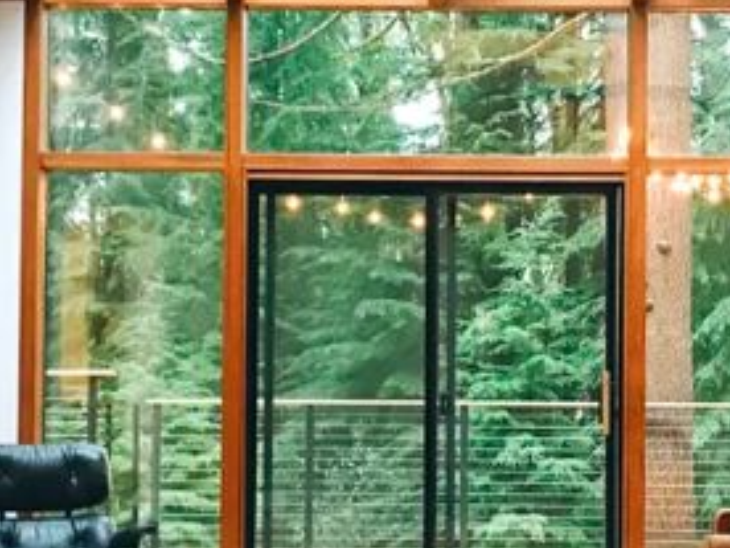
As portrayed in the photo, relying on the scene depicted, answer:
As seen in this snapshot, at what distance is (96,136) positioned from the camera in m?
7.56

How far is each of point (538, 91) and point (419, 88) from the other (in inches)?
19.8

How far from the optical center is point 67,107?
7.60 meters

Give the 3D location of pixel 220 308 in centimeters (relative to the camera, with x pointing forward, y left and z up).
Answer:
(741, 61, -15)

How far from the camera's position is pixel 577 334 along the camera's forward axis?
736 cm

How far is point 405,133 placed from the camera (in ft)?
24.3

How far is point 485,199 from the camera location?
24.4ft

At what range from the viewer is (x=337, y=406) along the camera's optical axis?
7401 millimetres

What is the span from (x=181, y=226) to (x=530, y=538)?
6.50 ft

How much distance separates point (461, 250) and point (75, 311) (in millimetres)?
1666

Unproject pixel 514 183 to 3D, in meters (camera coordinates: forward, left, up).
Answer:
(7.41, -0.63, 0.38)

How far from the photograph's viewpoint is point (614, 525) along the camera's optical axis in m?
7.26

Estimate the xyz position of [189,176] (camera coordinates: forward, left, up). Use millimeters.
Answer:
(7492, 745, 414)

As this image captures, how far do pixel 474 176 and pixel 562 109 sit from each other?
468 millimetres

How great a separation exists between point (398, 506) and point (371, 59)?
189cm

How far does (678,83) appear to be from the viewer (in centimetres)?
739

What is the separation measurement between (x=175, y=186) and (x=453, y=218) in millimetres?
1188

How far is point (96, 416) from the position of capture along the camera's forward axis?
24.5 feet
